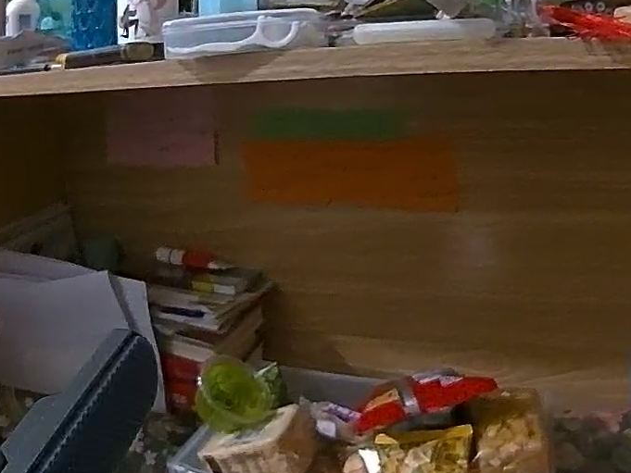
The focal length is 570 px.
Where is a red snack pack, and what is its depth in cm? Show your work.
Location: (411, 396)
Edge pixels: (360, 413), (484, 375)
Span in pixels = sqrt((484 - 360)^2 + (413 - 375)^2) = 130 px
Real span ≈ 8.4 cm
Distance = focal length * real span / span in pixels = 570 * 8.4 / 130 = 36.8 cm
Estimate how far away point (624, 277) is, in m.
0.472
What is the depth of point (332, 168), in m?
0.521
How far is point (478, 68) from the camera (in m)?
0.257
